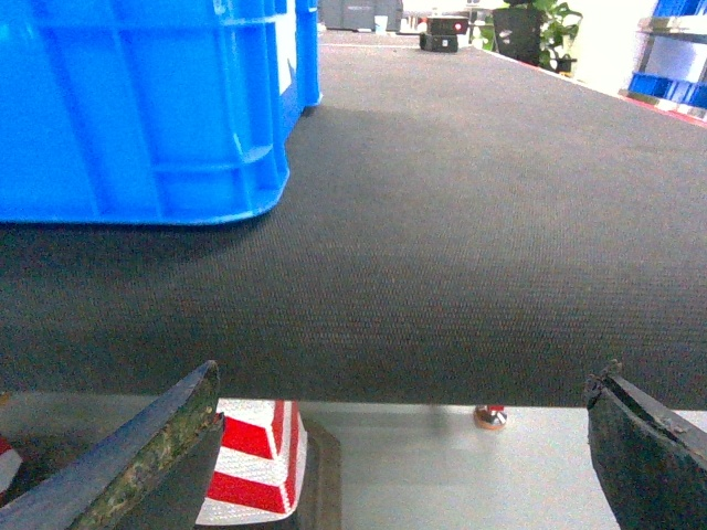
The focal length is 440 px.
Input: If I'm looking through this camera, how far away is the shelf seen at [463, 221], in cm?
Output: ~24.6 centimetres
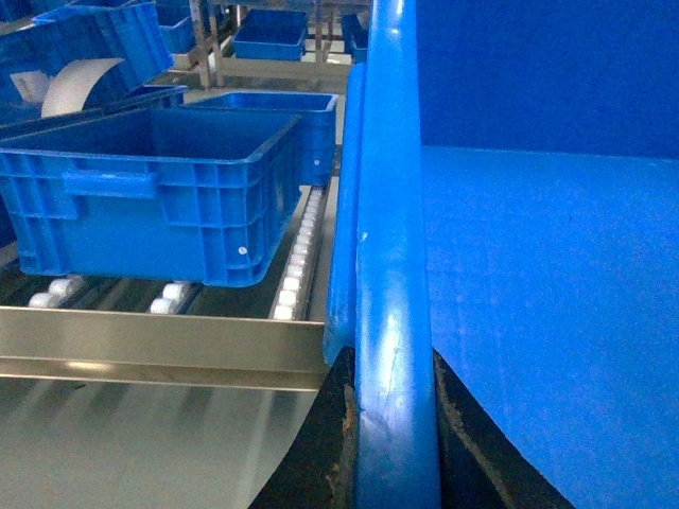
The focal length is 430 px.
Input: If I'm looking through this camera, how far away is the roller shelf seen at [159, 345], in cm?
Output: ~47.0 centimetres
